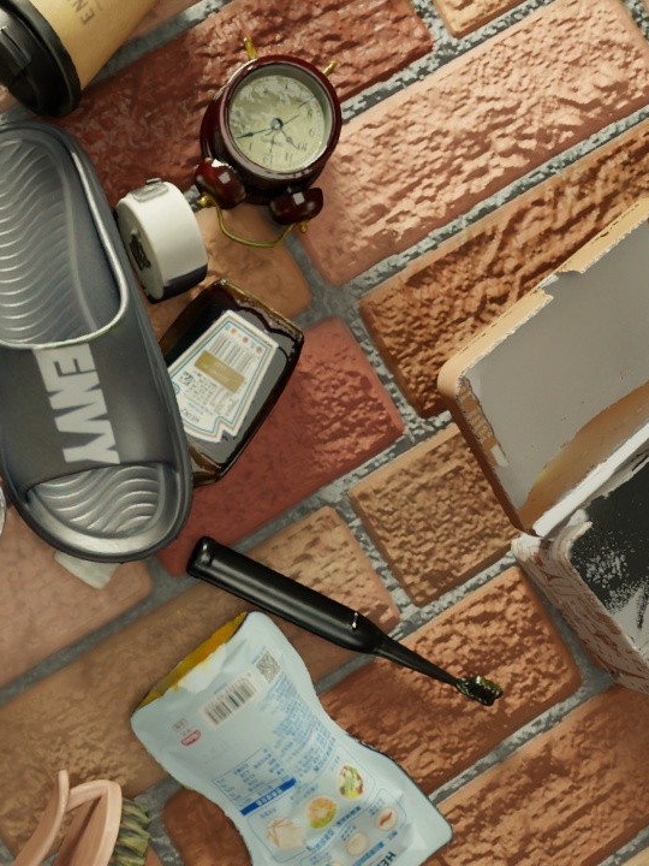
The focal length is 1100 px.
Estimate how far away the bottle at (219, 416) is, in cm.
65.9
